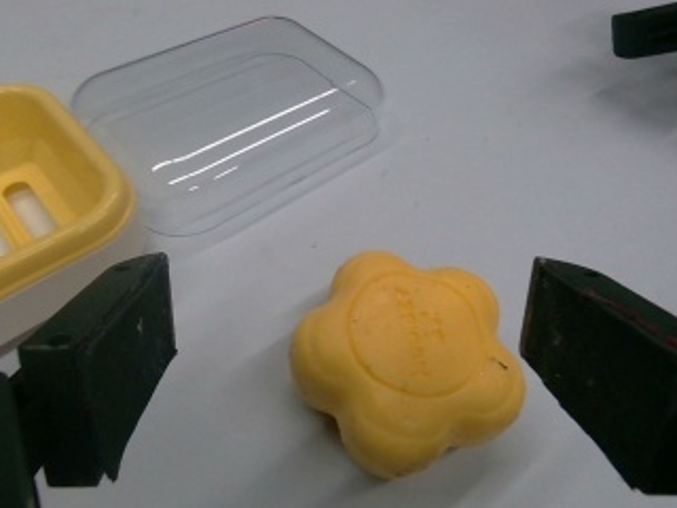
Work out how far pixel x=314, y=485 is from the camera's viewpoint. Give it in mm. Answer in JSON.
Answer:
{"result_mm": 188}
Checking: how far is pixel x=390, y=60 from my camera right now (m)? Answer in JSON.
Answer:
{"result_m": 0.36}
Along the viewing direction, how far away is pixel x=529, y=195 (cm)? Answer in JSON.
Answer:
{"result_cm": 30}
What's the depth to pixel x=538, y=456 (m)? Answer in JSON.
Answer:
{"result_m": 0.21}
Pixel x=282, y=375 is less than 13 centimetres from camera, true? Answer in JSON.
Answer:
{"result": false}
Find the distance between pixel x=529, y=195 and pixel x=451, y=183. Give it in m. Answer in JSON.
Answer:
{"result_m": 0.05}
